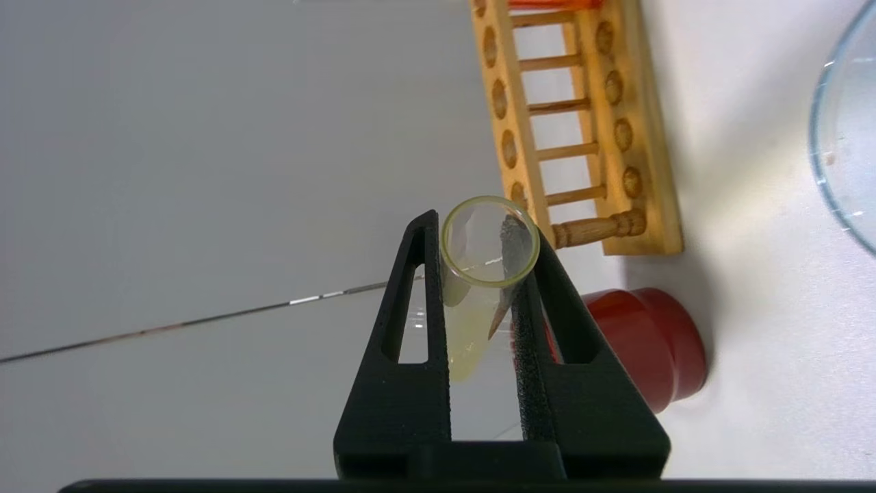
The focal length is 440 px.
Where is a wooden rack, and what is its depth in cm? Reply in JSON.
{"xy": [606, 59], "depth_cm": 26.5}
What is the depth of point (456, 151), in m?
0.453
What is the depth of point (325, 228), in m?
0.425
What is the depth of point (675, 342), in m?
0.246
